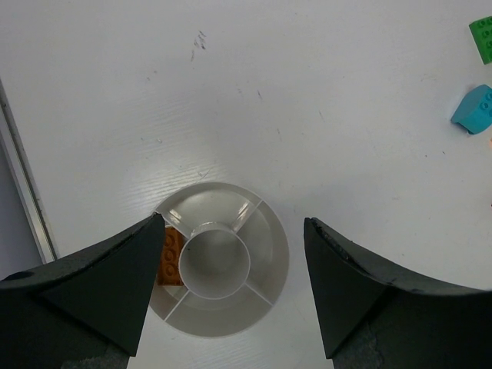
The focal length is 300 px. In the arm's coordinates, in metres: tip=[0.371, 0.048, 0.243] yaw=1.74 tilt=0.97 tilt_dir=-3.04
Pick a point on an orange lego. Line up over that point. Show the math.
Orange lego: at (167, 273)
Where the gripper would land: (223, 216)
Error right in the image ≈ -0.057 m
Error up in the image ≈ -0.058 m
Image right, in the arm's axes = (cos(yaw), sin(yaw)) = (cos(1.74), sin(1.74)) = (-0.168, 0.986)
Image up, in the arm's axes = (-sin(yaw), cos(yaw)) = (-0.986, -0.168)
Move = error right × image right + error up × image up = -0.057 × (-0.168, 0.986) + (-0.058) × (-0.986, -0.168) = (0.067, -0.046) m
Target = tip + move = (0.371, 0.048) + (0.067, -0.046) = (0.438, 0.002) m
Length of the move = √(0.067² + (-0.046)²) = 0.081 m
Lined up before the move (within 0.02 m)? 0.081 ≥ 0.02, so no
